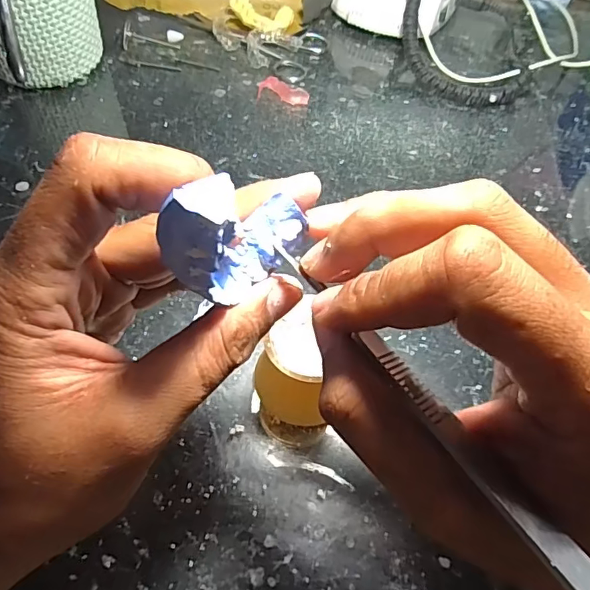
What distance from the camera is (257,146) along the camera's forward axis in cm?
36.7

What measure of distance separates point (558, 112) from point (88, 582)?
17.91 inches

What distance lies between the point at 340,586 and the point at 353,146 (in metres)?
0.282

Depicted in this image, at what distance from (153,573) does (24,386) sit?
0.425 feet

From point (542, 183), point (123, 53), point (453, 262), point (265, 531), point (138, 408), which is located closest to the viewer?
point (453, 262)

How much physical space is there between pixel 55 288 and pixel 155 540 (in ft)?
0.480

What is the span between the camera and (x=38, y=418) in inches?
5.19

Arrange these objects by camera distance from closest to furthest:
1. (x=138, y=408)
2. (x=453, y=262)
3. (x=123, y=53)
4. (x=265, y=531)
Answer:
(x=453, y=262)
(x=138, y=408)
(x=265, y=531)
(x=123, y=53)

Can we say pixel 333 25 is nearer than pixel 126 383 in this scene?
No

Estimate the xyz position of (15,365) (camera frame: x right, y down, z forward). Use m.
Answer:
(-0.071, 0.018, 0.127)

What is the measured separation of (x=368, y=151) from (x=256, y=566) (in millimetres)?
280

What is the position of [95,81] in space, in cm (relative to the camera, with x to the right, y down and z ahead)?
(-16.0, -17.1, 39.1)

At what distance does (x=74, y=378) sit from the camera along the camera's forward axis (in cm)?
13.7

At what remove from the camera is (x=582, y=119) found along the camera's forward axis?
1.349ft

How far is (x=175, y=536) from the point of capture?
22.5 cm

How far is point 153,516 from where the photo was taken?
229 millimetres

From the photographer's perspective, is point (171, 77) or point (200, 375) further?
point (171, 77)

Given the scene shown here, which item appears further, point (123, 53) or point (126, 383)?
point (123, 53)

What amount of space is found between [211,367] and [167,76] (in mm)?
334

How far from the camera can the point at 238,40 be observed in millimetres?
428

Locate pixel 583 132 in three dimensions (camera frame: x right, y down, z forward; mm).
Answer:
(232, -131, 402)

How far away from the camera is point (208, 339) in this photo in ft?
0.487

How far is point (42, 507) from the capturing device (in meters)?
0.138
